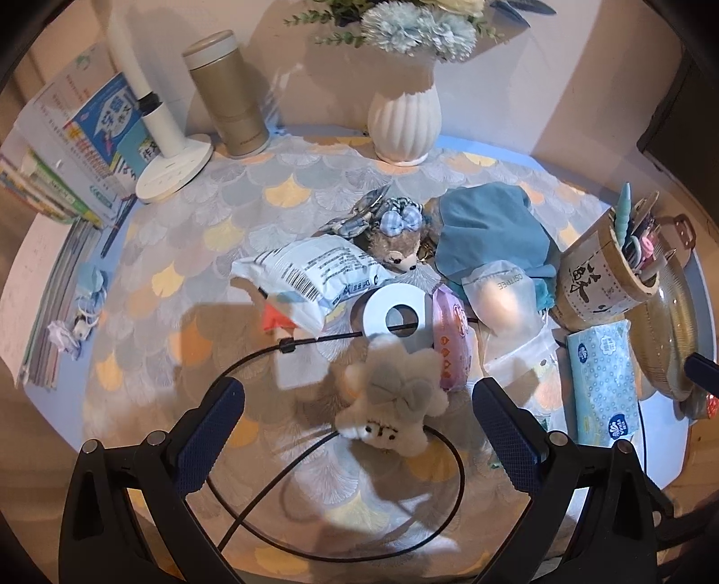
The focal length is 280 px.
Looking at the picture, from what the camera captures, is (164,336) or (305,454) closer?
(305,454)

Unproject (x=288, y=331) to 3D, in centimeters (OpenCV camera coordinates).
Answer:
(-6.3, 2.9, 24.9)

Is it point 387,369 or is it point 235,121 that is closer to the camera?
point 387,369

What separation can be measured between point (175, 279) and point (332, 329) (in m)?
0.196

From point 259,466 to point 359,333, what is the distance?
0.156 metres

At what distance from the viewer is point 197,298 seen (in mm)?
261

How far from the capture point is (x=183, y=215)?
297 millimetres

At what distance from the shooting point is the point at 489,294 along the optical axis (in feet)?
0.696

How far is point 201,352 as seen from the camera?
9.50 inches

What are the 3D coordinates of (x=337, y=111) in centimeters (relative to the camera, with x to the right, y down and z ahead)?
(-2.9, -27.9, 34.0)

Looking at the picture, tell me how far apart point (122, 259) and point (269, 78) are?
1.084ft

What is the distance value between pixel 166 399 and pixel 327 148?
366 millimetres

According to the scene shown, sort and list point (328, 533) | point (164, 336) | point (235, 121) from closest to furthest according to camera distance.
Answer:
point (328, 533) < point (164, 336) < point (235, 121)

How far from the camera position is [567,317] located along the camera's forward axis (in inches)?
8.93

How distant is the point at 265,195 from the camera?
11.93 inches

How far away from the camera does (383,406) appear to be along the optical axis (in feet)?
0.617

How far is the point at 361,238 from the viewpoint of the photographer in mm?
242

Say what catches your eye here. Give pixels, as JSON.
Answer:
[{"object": "books", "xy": [108, 130]}, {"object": "flowers", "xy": [418, 27]}]
